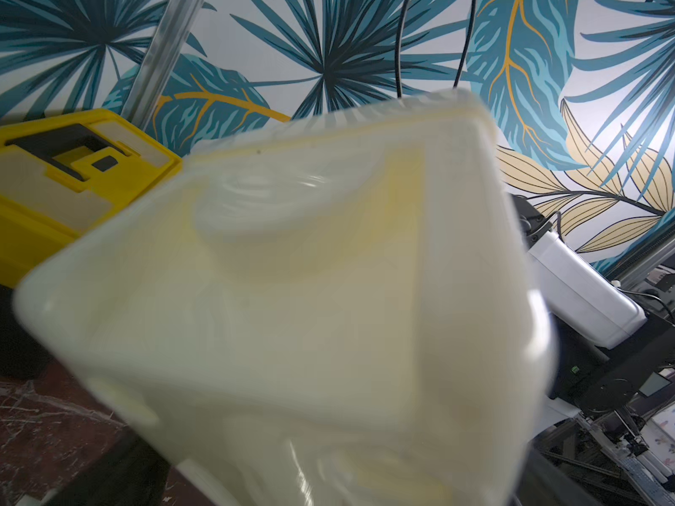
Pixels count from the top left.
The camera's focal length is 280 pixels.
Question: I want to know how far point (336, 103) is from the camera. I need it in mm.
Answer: 555 millimeters.

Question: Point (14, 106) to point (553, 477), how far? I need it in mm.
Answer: 583 millimeters.

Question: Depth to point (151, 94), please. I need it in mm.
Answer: 523 millimeters.

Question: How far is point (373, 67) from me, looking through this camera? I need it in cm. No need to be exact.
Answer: 54 centimeters.

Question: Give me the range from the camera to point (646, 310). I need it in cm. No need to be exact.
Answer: 34 centimeters.

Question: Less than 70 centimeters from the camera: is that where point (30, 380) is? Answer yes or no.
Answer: Yes.

